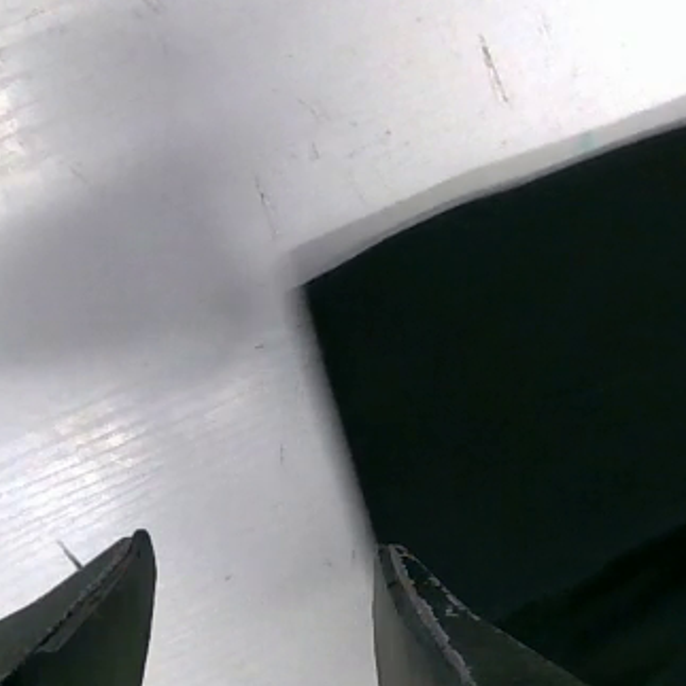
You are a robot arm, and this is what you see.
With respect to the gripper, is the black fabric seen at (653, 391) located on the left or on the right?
right

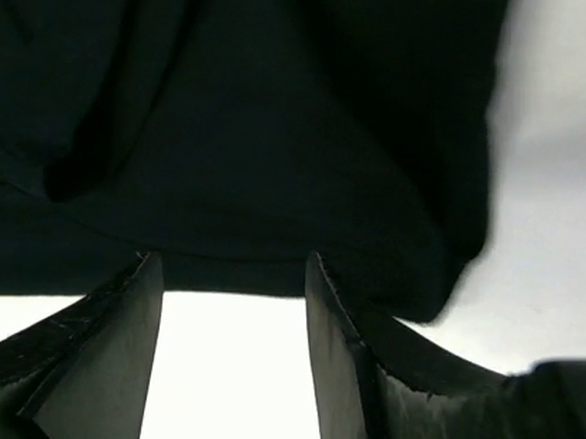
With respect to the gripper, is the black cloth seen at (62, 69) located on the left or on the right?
left

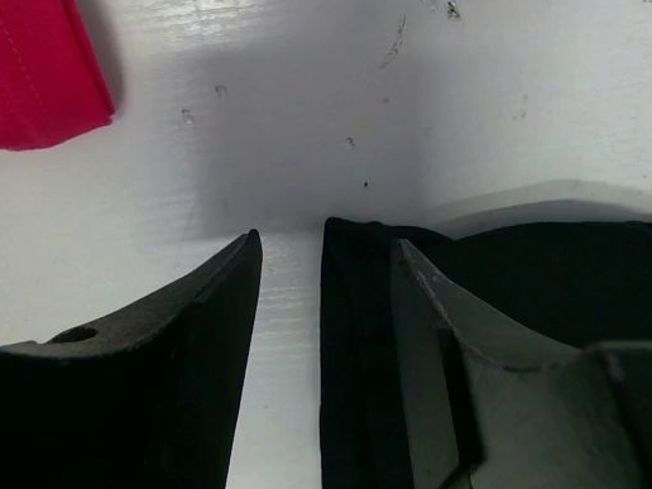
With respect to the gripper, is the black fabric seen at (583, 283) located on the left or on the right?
right

